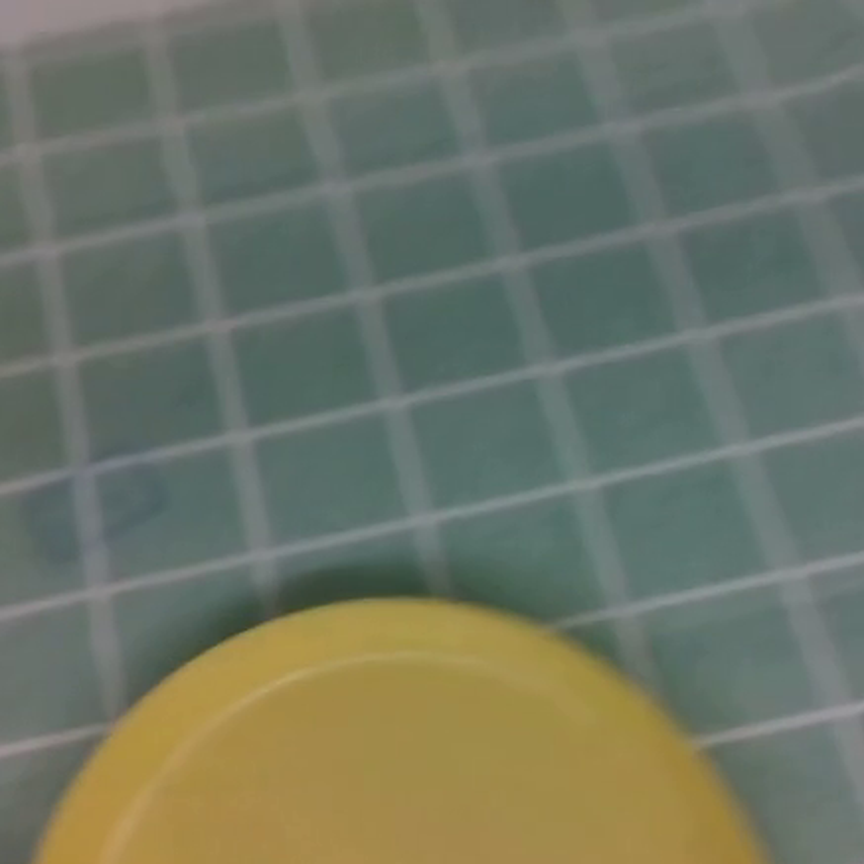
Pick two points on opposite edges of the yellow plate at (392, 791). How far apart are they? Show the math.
Real size ~ 17.6 cm
Opposite edges: (80, 774), (714, 774)
Apparent size = 714 - 80 = 634 px
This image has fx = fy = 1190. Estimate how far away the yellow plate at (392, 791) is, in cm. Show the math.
Depth = focal length * real size / apparent size = 1190 * 17.6 / 634 = 33.0 cm
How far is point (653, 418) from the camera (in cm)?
38.9
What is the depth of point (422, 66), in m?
0.442
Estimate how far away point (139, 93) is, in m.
0.445
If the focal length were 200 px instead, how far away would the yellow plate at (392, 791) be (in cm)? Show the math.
Depth = focal length * real size / apparent size = 200 * 17.6 / 634 = 5.6 cm
